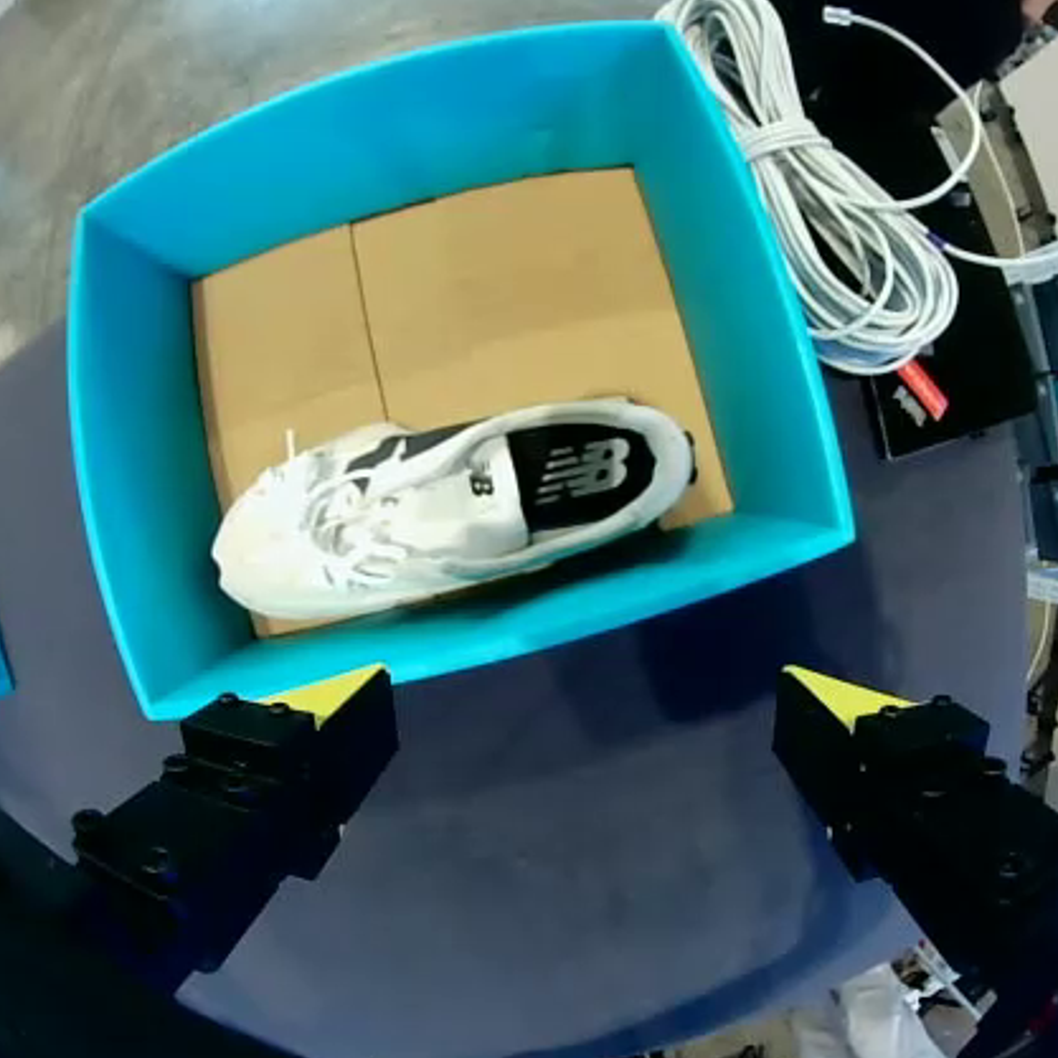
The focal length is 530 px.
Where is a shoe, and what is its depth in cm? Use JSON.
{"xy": [391, 516], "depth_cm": 25.0}
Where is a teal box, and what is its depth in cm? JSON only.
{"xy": [493, 110], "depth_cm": 26.0}
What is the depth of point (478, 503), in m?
0.25
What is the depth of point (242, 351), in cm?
32.0
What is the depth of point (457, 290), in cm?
33.9
